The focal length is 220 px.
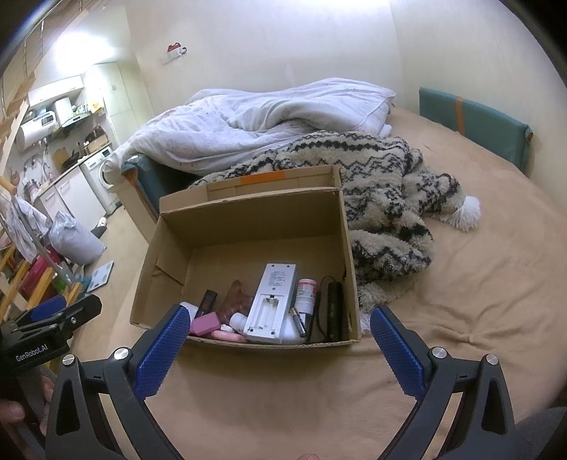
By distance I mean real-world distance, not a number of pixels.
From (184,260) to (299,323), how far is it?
0.243 m

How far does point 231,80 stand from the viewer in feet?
4.260

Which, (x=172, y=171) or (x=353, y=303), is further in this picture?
(x=172, y=171)

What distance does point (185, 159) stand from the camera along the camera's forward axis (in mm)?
579

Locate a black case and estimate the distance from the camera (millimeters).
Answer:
(334, 306), 278 millimeters

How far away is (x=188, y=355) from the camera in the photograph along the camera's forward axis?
27.7 cm

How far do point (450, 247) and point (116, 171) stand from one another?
43.92 inches

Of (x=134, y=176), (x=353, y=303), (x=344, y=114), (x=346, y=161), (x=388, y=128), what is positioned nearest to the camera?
(x=353, y=303)

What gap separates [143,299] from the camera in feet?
0.859

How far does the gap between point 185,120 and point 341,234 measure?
29.38 inches

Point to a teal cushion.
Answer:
(475, 116)

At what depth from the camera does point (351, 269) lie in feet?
0.712

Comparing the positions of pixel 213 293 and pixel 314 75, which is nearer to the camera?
pixel 213 293

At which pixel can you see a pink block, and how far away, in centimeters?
(206, 323), 28.5 centimeters

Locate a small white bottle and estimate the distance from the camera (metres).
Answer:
[307, 290], 0.288 metres

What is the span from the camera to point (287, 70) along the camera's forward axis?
1257mm

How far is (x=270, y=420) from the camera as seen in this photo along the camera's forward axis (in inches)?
7.76

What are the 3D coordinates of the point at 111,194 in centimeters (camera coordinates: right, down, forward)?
(-226.1, -68.3, 217.6)

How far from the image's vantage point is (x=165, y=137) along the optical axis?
522 mm

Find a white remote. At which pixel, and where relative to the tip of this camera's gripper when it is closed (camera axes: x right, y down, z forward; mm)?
[271, 297], offset (-15, 31, 151)

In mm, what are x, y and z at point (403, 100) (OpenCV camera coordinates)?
(1018, -1215, 1316)

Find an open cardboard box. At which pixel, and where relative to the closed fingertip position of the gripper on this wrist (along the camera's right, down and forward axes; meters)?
(248, 219), offset (-0.052, -0.076, 0.199)

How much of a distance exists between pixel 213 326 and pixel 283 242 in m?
0.175
